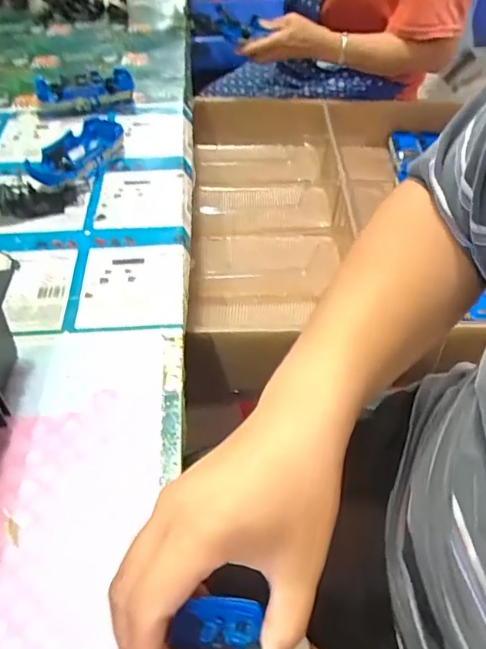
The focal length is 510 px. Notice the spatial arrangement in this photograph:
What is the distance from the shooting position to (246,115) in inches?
44.08

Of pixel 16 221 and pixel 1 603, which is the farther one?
pixel 16 221

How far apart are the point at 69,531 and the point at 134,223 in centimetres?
34.9

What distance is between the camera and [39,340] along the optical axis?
0.464 metres

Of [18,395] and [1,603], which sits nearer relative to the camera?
[1,603]

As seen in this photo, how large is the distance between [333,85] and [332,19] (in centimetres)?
12.2

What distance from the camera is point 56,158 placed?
0.660m

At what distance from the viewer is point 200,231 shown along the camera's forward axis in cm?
87.1

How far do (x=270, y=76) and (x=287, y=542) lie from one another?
124.0cm

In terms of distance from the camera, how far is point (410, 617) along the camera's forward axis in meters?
0.369

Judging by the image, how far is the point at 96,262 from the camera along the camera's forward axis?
0.530 m

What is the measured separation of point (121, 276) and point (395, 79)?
0.813 metres

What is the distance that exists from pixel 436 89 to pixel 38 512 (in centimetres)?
119.3

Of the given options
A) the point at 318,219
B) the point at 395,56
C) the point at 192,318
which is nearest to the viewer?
the point at 192,318

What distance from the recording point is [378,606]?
414 mm

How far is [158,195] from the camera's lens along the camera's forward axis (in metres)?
0.619

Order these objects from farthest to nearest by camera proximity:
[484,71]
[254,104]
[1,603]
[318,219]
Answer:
1. [484,71]
2. [254,104]
3. [318,219]
4. [1,603]

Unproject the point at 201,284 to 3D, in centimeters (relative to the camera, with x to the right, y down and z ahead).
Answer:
(-6.1, -5.9, 76.0)

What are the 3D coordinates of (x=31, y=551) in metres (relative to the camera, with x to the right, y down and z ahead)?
(-0.139, 0.149, 0.336)

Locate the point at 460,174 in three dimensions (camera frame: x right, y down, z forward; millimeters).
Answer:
(134, -92, 314)

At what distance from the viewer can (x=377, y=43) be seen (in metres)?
0.939

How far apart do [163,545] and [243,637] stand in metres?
0.094

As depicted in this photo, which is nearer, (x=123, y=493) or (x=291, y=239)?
(x=123, y=493)
